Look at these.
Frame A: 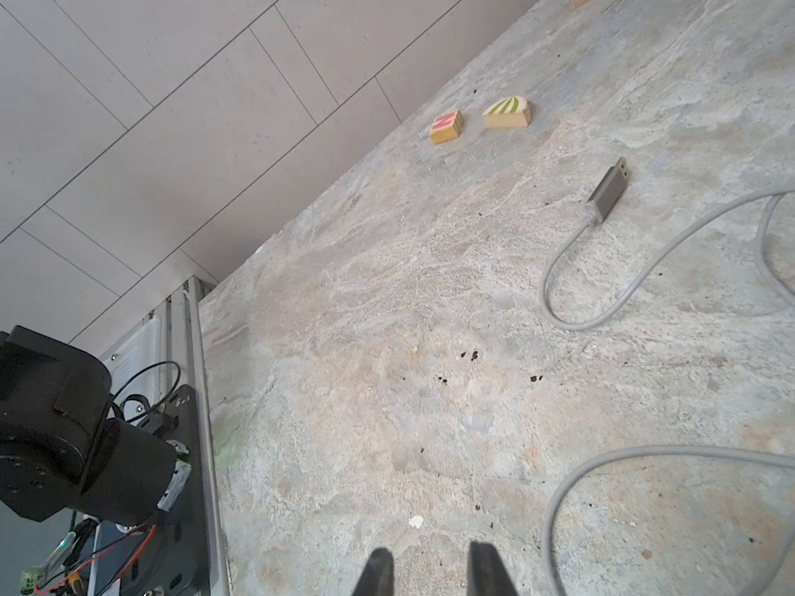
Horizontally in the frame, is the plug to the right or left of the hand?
Right

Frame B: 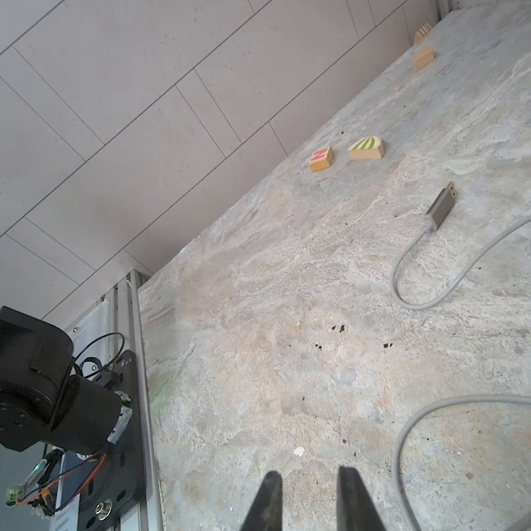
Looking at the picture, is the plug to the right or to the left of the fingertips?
Right

